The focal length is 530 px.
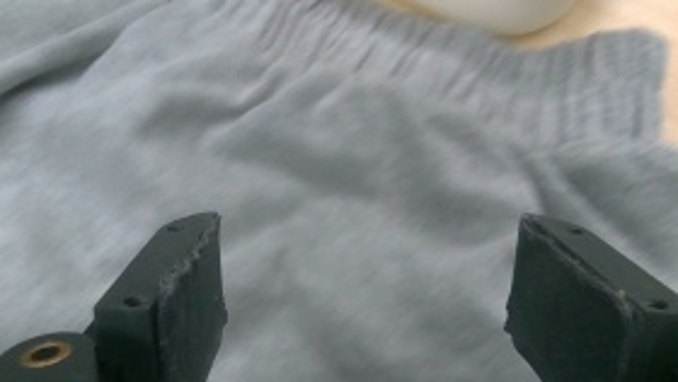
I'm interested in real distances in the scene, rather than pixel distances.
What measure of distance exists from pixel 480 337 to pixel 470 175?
5.5cm

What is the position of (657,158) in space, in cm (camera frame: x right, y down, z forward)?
(9.9, -1.0, 16.8)

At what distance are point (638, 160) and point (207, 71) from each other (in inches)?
5.56

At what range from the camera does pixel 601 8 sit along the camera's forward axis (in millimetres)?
218

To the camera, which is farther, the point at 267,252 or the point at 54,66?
the point at 54,66

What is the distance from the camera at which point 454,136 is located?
0.173 meters

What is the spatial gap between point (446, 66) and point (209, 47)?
86 millimetres

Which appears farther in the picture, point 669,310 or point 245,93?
point 245,93

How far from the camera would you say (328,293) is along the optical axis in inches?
5.79

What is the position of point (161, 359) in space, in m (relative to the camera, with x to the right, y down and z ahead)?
(-0.024, 0.022, 0.068)

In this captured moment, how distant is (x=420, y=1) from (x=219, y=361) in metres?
0.149

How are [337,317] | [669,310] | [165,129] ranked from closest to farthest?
[669,310], [337,317], [165,129]

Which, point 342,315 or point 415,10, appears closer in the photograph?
point 342,315

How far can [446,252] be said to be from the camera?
15.3 cm

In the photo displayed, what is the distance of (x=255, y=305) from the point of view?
0.145 metres

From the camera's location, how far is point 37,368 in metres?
0.061

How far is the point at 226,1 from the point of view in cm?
19.7

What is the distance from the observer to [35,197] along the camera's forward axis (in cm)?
15.9

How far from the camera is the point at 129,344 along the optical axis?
67 mm

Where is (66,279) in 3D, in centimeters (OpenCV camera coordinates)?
(-7.9, 2.6, 14.8)

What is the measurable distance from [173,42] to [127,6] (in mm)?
24

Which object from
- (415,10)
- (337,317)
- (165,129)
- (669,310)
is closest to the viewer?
(669,310)

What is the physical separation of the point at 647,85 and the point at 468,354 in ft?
0.426
